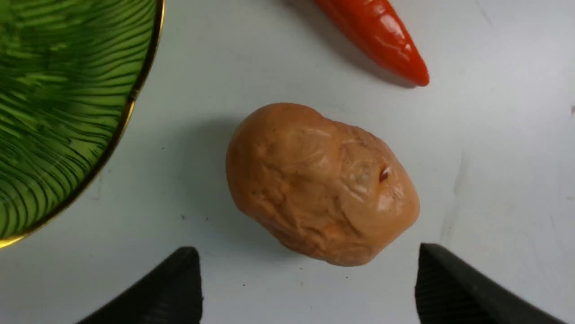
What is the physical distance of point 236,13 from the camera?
216mm

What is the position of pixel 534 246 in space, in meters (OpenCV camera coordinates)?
(0.149, 0.048, 0.256)

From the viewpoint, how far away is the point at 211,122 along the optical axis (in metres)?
0.216

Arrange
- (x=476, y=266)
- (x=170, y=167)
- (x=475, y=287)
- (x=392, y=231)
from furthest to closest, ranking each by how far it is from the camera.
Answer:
(x=476, y=266) → (x=170, y=167) → (x=392, y=231) → (x=475, y=287)

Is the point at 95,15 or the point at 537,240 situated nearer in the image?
the point at 95,15

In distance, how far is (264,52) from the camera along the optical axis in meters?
0.219

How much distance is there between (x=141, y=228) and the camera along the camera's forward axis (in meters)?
0.213

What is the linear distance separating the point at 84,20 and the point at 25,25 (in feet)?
0.096

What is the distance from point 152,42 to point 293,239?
0.355 feet

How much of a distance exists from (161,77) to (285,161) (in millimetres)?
92

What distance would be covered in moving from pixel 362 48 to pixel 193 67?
0.298ft

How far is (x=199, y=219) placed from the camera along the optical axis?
218 mm

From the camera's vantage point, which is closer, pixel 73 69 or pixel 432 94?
pixel 73 69

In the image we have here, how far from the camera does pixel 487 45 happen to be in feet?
0.795

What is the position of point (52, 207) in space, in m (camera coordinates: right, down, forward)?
(-0.105, 0.016, 0.177)

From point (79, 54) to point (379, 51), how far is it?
0.150 m

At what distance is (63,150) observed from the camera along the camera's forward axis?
0.189m

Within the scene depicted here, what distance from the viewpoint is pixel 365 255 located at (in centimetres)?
17.9

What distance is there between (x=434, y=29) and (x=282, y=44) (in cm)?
8.9

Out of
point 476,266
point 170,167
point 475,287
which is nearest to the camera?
point 475,287

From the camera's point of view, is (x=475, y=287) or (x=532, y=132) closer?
(x=475, y=287)

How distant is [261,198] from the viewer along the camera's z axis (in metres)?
0.169

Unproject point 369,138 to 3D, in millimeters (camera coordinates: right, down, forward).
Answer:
(33, -14, 184)
